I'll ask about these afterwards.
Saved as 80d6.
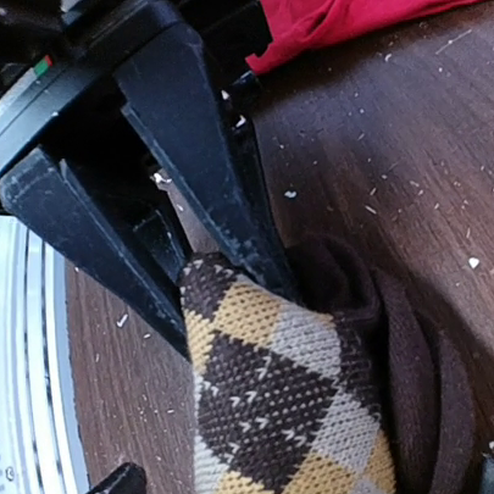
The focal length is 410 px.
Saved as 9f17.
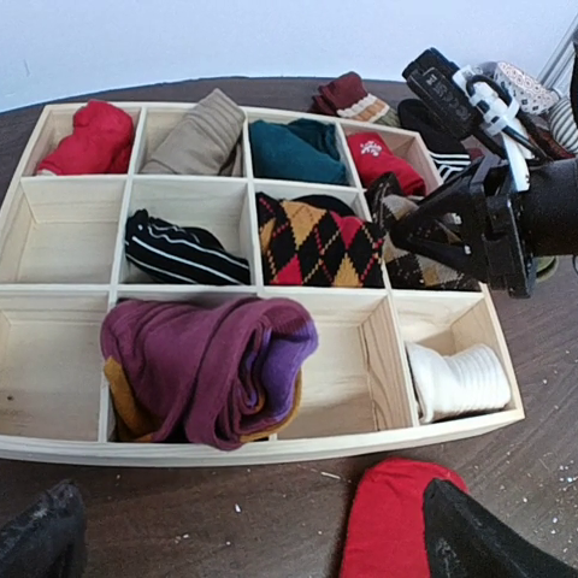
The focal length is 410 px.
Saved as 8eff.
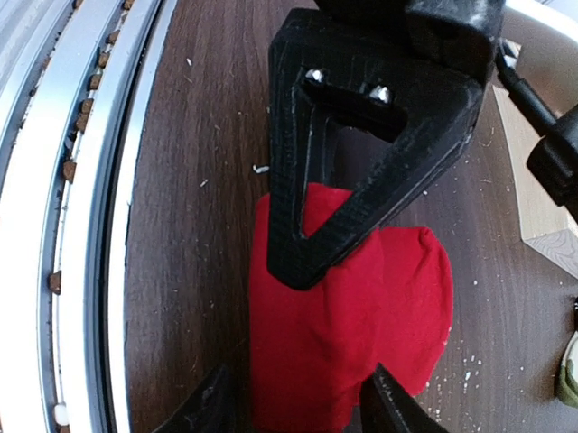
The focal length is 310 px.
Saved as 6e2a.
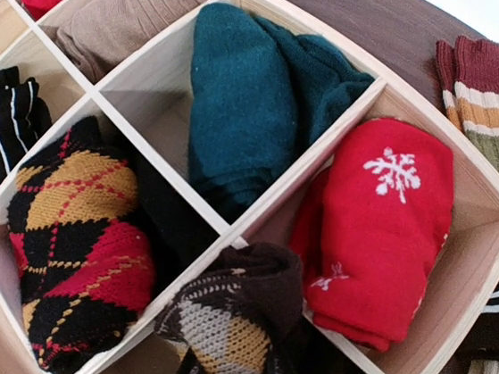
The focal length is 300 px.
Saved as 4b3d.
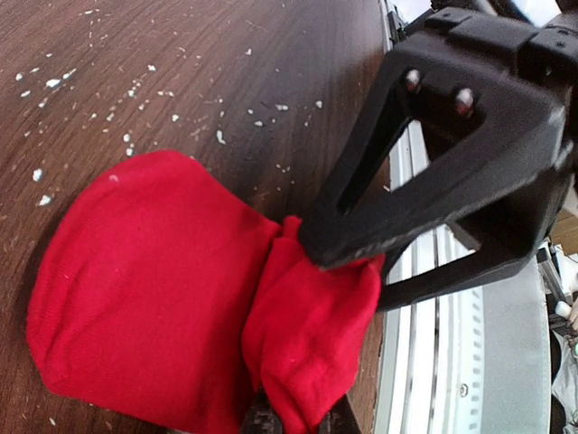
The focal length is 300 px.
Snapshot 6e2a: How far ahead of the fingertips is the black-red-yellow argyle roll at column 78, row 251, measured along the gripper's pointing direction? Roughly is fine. approximately 16 millimetres
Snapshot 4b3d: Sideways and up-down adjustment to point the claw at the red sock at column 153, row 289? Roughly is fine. 43 millimetres to the left, 35 millimetres up
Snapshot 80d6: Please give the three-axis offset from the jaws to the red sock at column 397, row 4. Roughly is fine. 37 millimetres to the right, 130 millimetres up, 114 millimetres forward
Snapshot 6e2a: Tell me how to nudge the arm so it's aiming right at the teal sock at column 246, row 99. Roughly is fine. 4 millimetres to the right, 76 millimetres up
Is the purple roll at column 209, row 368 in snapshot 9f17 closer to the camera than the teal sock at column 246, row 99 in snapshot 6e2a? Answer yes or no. no
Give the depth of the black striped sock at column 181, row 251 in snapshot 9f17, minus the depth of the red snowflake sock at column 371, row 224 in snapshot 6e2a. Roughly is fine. 154 millimetres
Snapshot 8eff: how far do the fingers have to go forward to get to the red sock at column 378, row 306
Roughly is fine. approximately 7 millimetres
